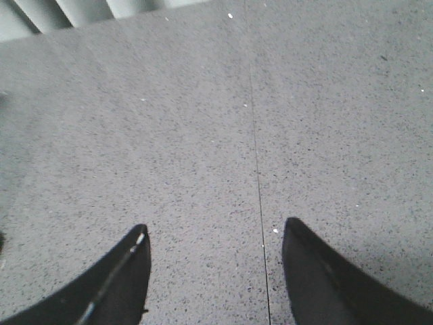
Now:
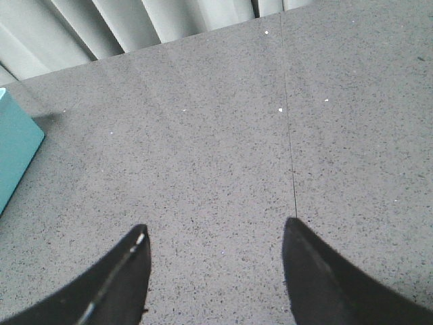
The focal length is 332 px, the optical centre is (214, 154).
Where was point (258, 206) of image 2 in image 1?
[223, 209]
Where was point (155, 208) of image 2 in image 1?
[113, 209]
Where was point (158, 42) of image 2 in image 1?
[111, 17]
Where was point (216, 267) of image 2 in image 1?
[180, 273]
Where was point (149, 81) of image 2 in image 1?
[102, 63]
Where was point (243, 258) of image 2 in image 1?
[208, 265]
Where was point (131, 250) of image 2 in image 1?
on the gripper
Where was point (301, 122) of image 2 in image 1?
[266, 120]
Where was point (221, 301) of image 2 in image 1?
[186, 311]
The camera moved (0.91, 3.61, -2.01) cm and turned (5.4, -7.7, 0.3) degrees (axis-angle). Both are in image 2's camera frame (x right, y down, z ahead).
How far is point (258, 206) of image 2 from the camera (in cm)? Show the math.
Match in image 1: (223, 209)
Lens distortion: small
With the camera's turn undone = (223, 209) rotated by (-5.4, 7.7, -0.3) degrees = (269, 243)
Parallax in y = 243 − 206 = 37 px
Pixels from centre = 243 − 154 = 89 px
Depth = (focal length × move down − pixels from centre × move ahead) ÷ parallax = (332 × 3.61 − 89 × (-2.01)) ÷ 37 = (1198.52 − (-178.89)) ÷ 37 = 1377.41 ÷ 37 = 37.2 cm
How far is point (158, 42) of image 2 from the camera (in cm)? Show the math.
Match in image 1: (111, 17)
Lens distortion: small
With the camera's turn undone = (111, 17) rotated by (-5.4, 7.7, -0.3) degrees = (160, 56)
Parallax in y = 56 − 42 = 14 px
Pixels from centre = 56 − 154 = -98 px
Depth = (focal length × move down − pixels from centre × move ahead) ÷ parallax = (332 × 3.61 − (-98) × (-2.01)) ÷ 14 = (1198.52 − 196.98) ÷ 14 = 1001.54 ÷ 14 = 71.5 cm
